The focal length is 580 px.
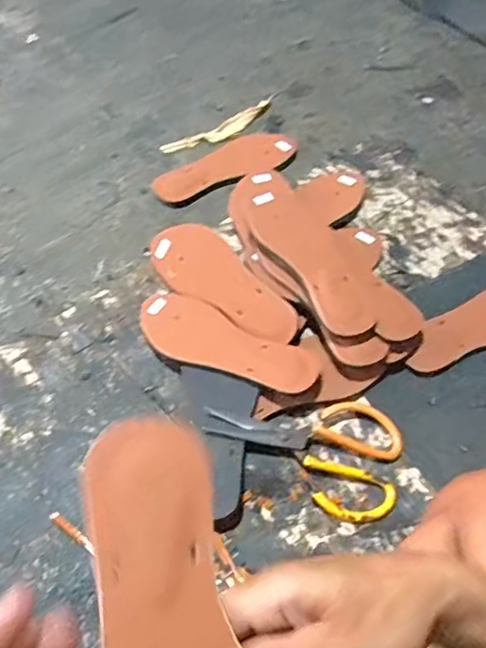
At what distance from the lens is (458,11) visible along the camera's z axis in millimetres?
1128

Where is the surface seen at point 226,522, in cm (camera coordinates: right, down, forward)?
(-1.7, 20.8, 60.0)

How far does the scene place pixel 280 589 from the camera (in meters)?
0.299

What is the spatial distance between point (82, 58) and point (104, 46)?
0.045 metres

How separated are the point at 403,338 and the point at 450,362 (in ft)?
0.216

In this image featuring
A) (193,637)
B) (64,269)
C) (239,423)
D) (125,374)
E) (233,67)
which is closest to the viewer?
(193,637)

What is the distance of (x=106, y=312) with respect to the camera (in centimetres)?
76.0

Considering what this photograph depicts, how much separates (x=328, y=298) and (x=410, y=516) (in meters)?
0.260

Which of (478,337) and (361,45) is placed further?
(361,45)

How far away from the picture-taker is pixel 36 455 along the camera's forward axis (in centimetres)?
64.6

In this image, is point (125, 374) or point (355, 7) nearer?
point (125, 374)

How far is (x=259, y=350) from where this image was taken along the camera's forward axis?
2.280ft

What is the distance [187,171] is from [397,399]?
0.477m

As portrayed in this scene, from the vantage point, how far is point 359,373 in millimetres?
681

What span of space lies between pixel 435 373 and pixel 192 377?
11.51 inches

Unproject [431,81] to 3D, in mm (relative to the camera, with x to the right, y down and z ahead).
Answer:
(328, -421, 1029)

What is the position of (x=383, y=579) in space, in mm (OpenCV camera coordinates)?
(72, 131, 293)

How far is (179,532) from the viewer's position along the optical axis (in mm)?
299

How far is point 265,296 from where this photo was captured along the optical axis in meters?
0.723

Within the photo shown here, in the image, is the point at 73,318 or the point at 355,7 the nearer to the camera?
the point at 73,318

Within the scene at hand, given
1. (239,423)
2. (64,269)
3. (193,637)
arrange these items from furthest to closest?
1. (64,269)
2. (239,423)
3. (193,637)

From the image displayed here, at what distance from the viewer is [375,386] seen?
68.6 cm

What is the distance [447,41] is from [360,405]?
0.750 m
